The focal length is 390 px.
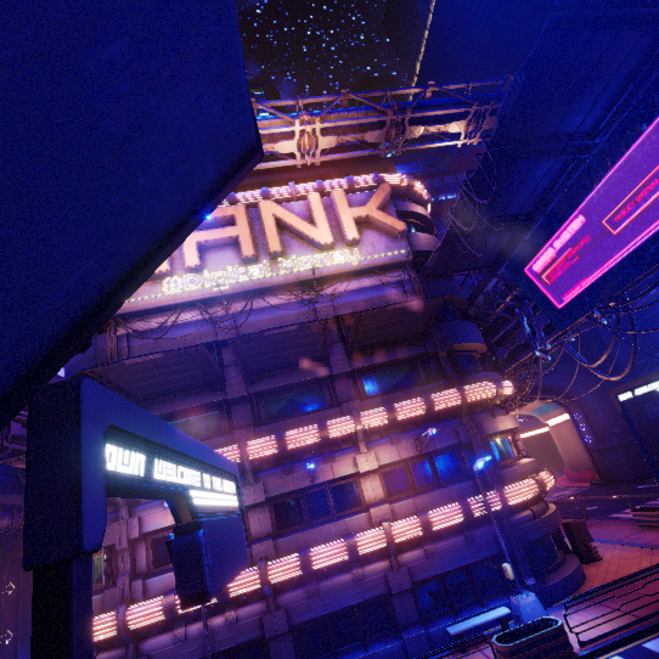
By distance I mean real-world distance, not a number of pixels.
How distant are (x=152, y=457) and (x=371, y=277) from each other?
18.4 meters

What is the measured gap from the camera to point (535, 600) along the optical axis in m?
14.0

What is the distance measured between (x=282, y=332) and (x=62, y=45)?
42.0 feet

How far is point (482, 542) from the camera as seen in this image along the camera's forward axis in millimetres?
15981

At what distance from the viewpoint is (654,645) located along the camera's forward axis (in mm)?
10767

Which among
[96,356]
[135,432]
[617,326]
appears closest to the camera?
[135,432]

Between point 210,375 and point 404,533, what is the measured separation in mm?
10271

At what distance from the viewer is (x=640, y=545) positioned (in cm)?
1858

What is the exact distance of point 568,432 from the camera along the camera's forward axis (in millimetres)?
48089

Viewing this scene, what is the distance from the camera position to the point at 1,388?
3701mm

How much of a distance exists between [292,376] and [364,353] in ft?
12.0

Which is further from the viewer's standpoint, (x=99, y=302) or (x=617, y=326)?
(x=617, y=326)

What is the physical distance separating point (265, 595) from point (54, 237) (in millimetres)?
15615

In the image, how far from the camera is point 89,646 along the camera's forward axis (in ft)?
6.57

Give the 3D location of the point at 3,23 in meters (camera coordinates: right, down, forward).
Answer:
(-1.91, -1.80, 2.46)

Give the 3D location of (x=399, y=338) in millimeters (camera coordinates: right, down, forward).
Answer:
(3548, 475, 19248)

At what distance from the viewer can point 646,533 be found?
20.2 m

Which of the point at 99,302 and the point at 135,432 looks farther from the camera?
the point at 99,302

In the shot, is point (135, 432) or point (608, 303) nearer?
point (135, 432)

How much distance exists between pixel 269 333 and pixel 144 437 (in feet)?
39.5

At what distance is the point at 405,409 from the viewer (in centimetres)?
1745

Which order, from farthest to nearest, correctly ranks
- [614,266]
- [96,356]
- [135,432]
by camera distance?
[96,356] → [614,266] → [135,432]

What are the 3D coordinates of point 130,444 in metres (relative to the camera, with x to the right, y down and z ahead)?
(-1.47, 0.86, 2.98)
